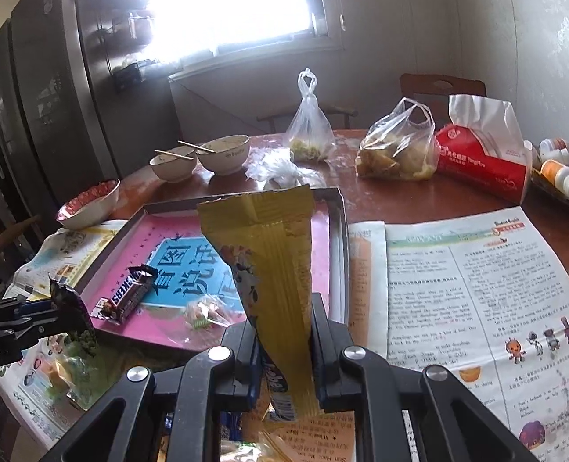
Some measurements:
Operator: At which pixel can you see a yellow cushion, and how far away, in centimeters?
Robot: I don't see a yellow cushion.
Operator: Length of the straight line joining the red tissue pack at <484, 157> and point <280, 344> in centimeters? Tell me briefly.
Robot: Just about 42.4 centimetres.
Operator: Locate a long yellow snack packet with one point.
Robot: <274, 276>
Operator: How far back from the lens is point <448, 325> in centimeters? Tell me briefly.
Robot: Estimated at 19.3 centimetres.
Operator: Estimate the camera's range to point <362, 208>. I need it in centimeters. Tell me briefly.
Robot: It's roughly 36.0 centimetres from the lens.
